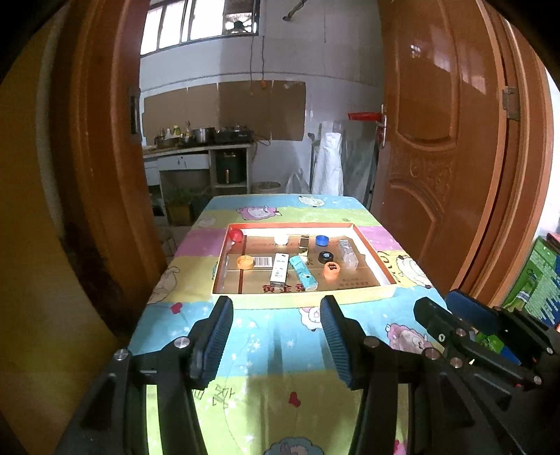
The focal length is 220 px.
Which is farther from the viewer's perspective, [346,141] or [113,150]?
[346,141]

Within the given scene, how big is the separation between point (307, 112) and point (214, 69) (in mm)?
1107

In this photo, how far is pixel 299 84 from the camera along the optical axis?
1.736m

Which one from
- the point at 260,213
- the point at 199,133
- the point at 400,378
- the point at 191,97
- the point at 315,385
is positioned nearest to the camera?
the point at 400,378

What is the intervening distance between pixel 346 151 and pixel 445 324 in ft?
6.493

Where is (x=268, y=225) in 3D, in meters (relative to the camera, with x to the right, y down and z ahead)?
(-0.020, -0.044, 0.492)

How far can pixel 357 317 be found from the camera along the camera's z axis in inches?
11.77

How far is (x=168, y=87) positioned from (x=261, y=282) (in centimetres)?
246.9

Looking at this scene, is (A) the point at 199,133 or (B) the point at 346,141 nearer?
(A) the point at 199,133

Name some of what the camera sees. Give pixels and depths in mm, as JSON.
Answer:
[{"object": "teal box", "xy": [303, 272], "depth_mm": 369}, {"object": "orange cap", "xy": [331, 270], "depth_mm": 376}, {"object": "blue cap", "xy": [321, 240], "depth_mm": 463}, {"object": "kitchen counter", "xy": [196, 150], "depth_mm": 1557}, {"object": "colourful cartoon cloth", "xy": [266, 350], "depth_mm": 256}, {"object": "red cap", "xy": [236, 234], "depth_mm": 464}]

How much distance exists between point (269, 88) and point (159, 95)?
1.219 meters

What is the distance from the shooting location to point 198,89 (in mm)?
1702

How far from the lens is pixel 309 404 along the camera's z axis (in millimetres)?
190

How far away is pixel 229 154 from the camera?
1.722 metres

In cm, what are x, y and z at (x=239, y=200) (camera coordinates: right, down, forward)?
(-13.2, -15.3, 72.0)

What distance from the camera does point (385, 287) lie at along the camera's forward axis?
0.312 metres

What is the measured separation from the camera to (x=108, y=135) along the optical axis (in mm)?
199

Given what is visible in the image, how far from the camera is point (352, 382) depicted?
6.3 centimetres
